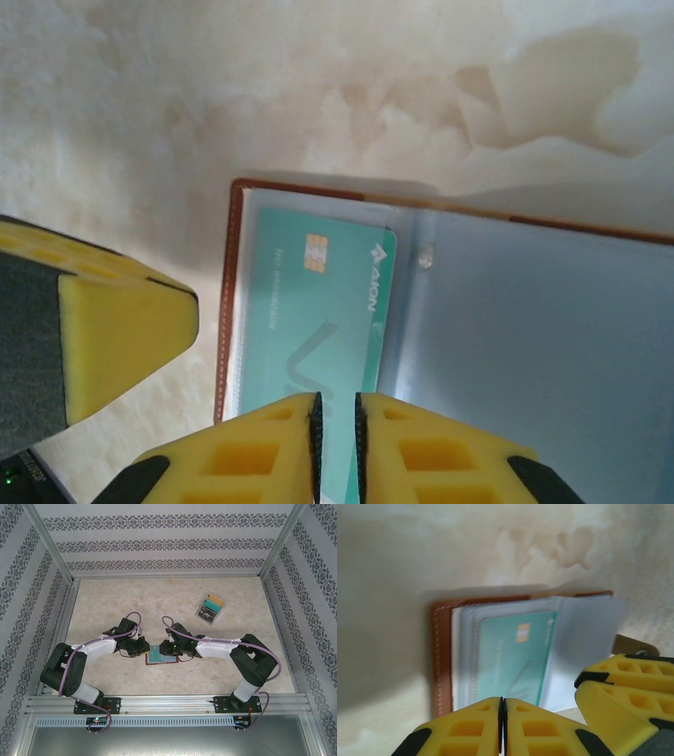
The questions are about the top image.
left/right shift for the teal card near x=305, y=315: 1.1 cm to the left
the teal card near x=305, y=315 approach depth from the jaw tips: 4.5 cm
